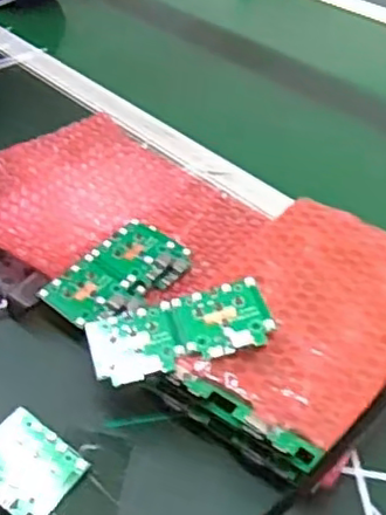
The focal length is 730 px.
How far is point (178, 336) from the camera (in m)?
0.47
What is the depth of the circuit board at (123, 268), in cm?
56.0
